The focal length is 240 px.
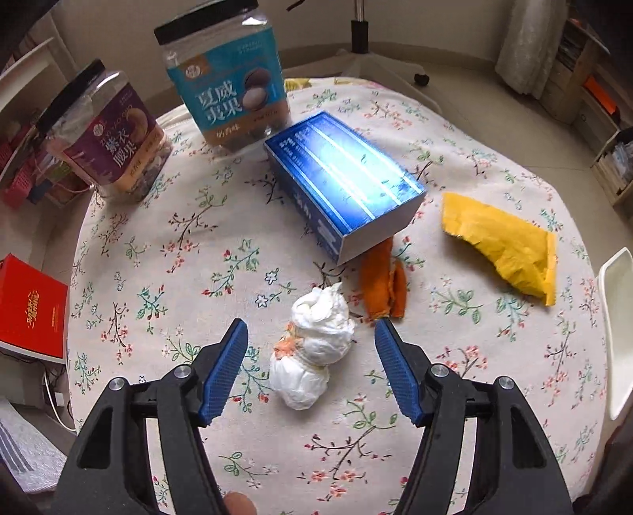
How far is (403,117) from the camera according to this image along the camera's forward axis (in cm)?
22.4

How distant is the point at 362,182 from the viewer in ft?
0.43

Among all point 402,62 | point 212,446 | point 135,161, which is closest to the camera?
point 212,446

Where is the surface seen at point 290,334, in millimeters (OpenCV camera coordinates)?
(-12, 40, 131)

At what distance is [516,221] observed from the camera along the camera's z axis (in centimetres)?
15.3

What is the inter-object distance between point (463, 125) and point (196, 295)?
84.7 centimetres

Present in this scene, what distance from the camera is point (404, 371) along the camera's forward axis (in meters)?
0.08

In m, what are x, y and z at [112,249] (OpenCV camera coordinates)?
(-0.214, -0.014, 0.198)

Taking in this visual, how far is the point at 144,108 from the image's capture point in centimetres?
17.8

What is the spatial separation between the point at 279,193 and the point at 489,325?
19.3cm

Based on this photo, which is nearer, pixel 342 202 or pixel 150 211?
pixel 342 202

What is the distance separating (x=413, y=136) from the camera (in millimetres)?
208

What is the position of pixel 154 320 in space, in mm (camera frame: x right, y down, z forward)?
(-129, 48, 166)

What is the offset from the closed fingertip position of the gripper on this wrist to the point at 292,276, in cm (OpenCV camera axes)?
(-1.3, -2.5, 3.9)

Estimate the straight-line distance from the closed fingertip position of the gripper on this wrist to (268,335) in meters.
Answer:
0.04

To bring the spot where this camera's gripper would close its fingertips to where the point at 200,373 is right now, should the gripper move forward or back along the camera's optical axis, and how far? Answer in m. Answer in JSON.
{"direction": "back", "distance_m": 0.054}

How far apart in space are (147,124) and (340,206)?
23.7cm

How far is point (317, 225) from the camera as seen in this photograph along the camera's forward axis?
0.15 meters

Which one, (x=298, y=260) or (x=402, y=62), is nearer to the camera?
(x=298, y=260)

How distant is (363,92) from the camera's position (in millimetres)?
242

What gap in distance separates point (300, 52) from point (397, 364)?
3.763ft

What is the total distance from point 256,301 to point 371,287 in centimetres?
7.8

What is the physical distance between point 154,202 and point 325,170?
184 mm

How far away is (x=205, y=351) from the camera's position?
90mm

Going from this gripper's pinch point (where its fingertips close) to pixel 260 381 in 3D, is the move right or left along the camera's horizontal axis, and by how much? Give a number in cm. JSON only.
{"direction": "left", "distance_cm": 3.3}

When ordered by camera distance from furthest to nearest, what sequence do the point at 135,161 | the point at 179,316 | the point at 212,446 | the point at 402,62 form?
the point at 402,62 → the point at 135,161 → the point at 179,316 → the point at 212,446

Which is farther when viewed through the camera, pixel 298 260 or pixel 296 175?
pixel 298 260
